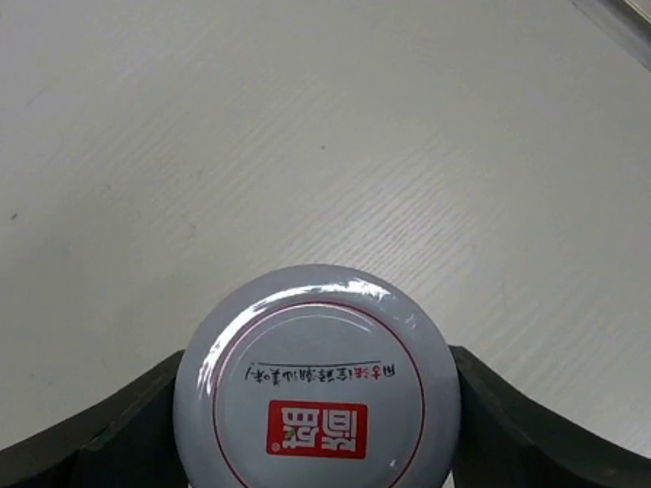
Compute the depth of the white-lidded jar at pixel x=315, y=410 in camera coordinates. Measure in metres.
0.11 metres
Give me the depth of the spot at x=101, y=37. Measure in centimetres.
25 centimetres
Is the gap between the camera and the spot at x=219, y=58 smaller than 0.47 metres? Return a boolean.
true
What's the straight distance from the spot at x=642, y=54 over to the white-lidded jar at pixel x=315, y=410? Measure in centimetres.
22 centimetres
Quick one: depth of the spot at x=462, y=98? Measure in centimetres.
24 centimetres
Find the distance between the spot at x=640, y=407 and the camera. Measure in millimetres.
202 millimetres
